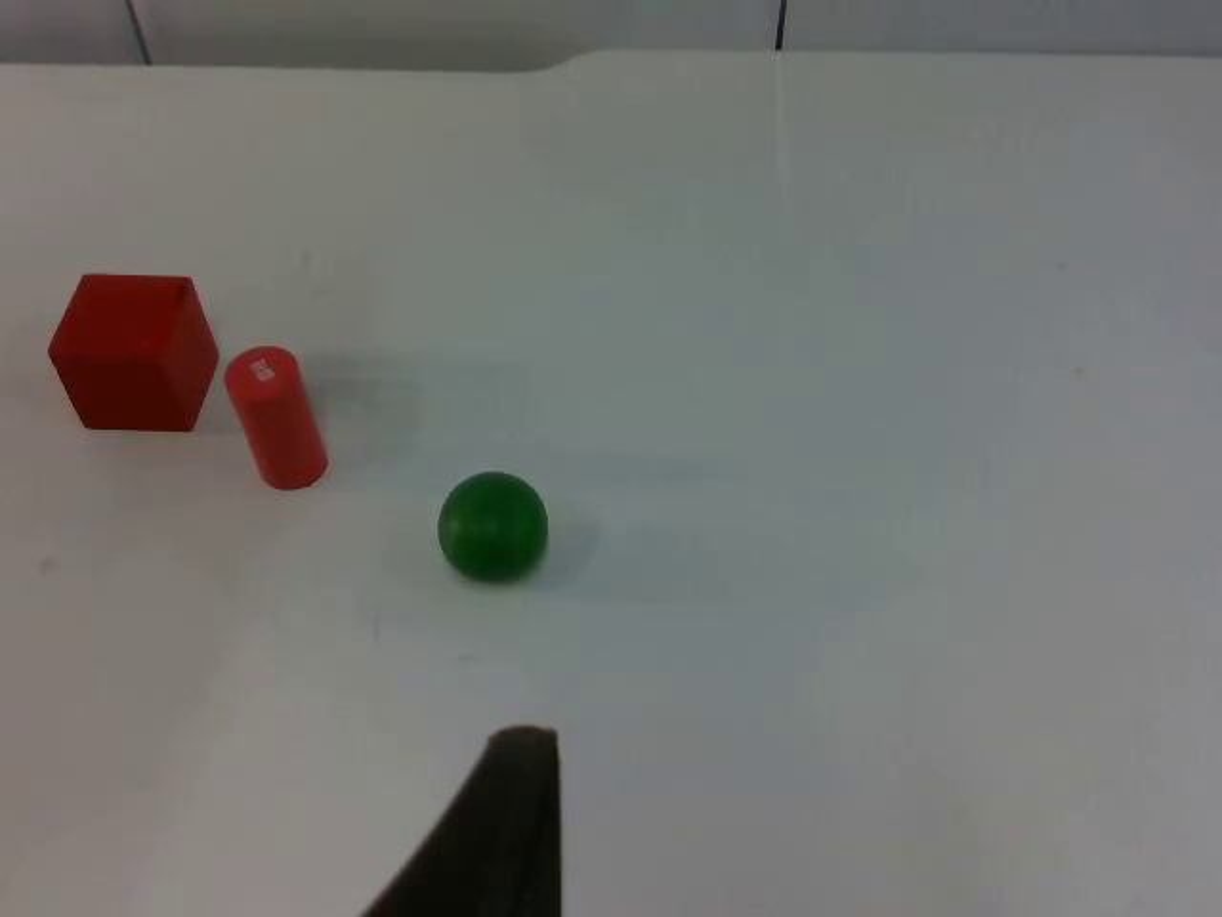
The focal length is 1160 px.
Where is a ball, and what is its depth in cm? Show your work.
Pixel: (495, 526)
Endpoints: (493, 472), (493, 583)
Size in the image = 583 − 472 = 111 px
True size ≈ 4.3 cm
Depth = focal length × true size ÷ size in the image = 1160 × 4.3 ÷ 111 = 44.9 cm
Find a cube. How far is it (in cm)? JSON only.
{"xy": [134, 354], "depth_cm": 48.2}
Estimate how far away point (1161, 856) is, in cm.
39.3
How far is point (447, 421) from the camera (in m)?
0.522
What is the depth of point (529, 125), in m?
0.670
